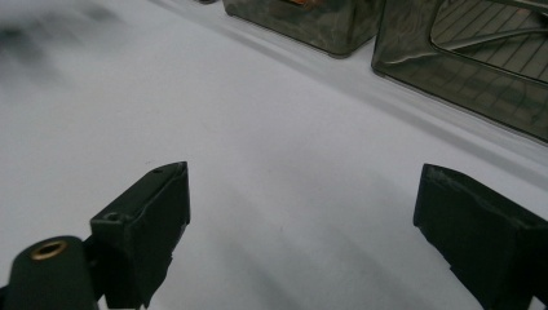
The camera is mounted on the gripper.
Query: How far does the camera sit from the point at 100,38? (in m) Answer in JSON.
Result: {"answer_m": 0.277}
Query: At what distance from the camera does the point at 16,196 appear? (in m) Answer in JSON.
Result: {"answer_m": 0.158}
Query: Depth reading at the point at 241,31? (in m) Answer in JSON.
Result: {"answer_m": 0.258}
